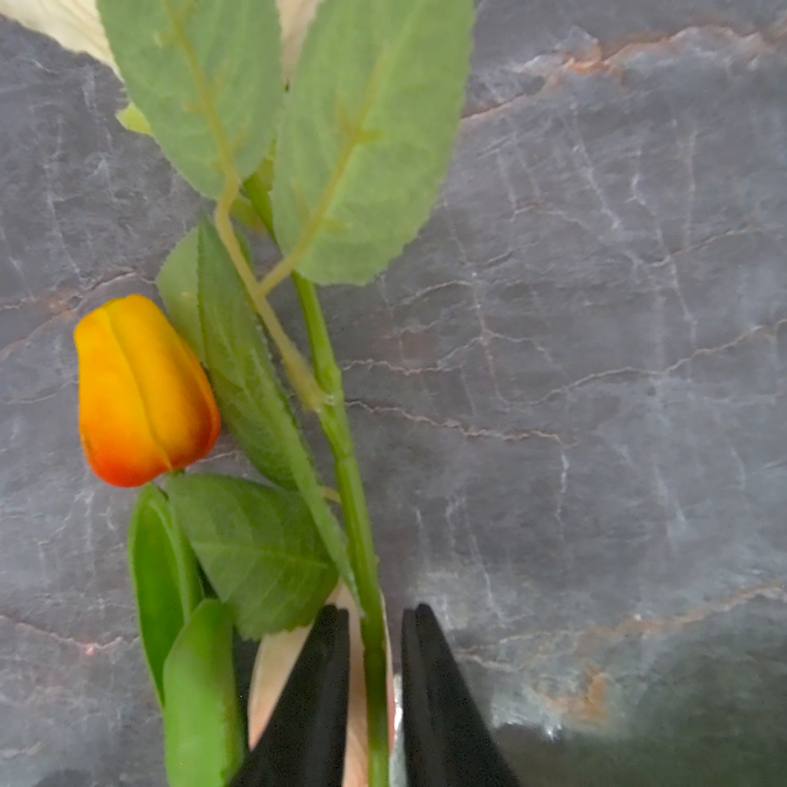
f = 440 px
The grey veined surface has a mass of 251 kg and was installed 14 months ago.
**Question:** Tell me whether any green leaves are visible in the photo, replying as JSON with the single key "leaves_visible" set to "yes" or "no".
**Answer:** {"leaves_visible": "yes"}

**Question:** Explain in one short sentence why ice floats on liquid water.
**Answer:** Ice floats because it is less dense than liquid water.

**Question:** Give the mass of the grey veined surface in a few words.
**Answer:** 251 kg

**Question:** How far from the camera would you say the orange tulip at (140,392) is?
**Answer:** 10.3 cm

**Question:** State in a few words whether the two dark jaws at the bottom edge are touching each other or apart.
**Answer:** Apart, with a gap between

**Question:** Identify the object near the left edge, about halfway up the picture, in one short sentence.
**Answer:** It is an orange tulip bloom.

